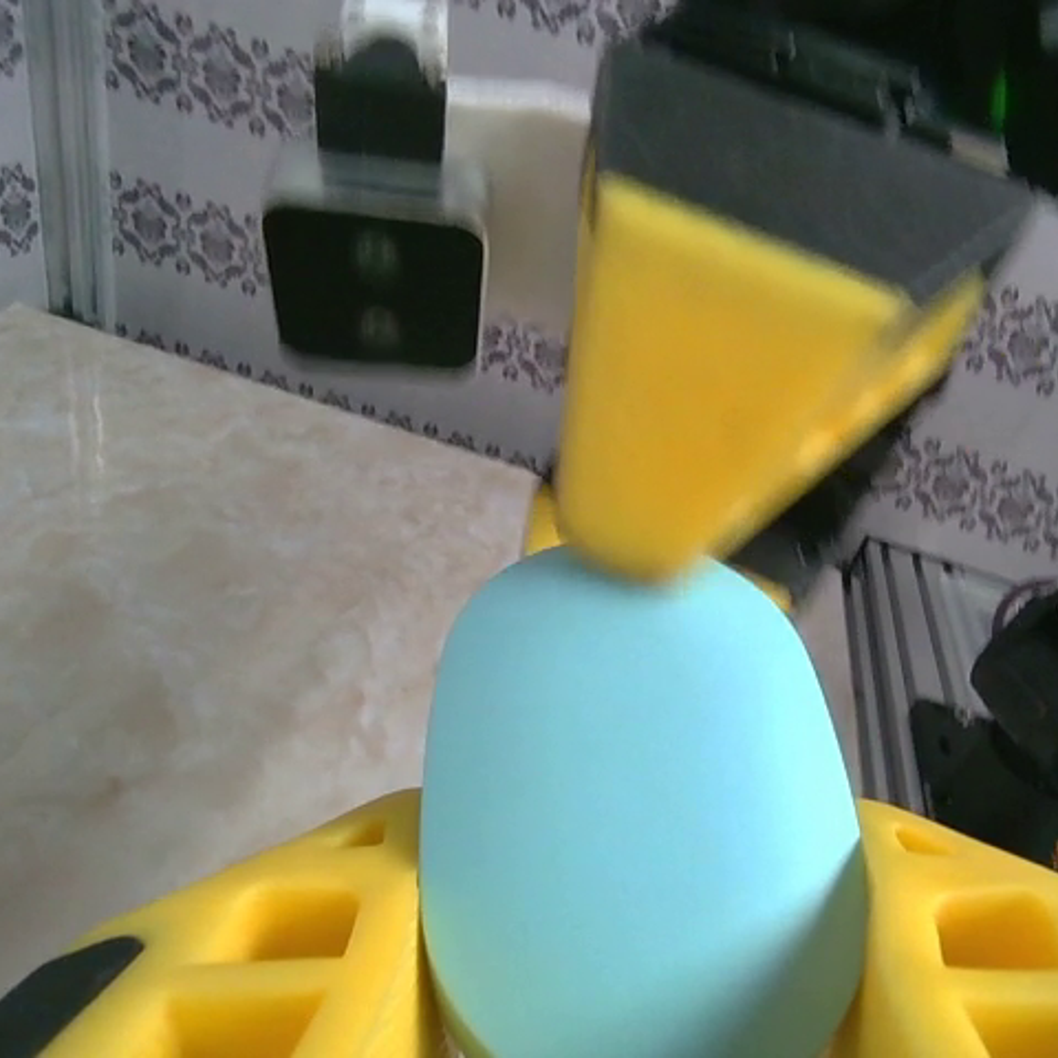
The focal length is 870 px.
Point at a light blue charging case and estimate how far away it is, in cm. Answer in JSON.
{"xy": [640, 854], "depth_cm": 7.2}
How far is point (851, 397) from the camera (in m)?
0.093
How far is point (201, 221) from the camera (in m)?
0.724
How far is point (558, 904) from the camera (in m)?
0.069
